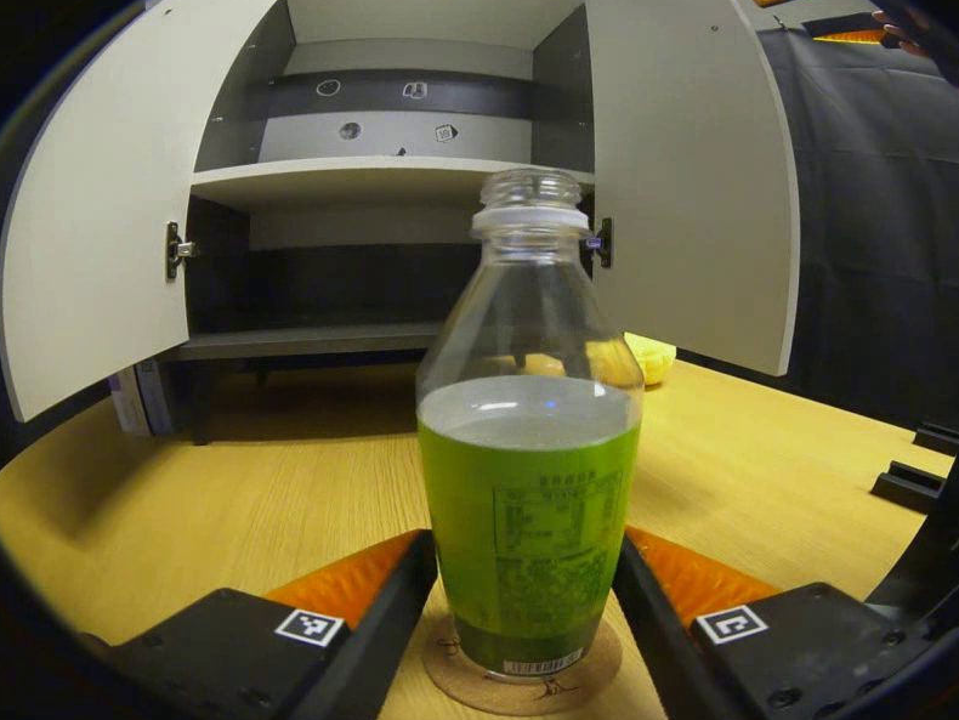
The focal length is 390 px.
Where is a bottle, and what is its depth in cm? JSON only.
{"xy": [528, 372], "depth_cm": 9.5}
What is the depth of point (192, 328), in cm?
31.2
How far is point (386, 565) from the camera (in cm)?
10.4
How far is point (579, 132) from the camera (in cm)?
47.8
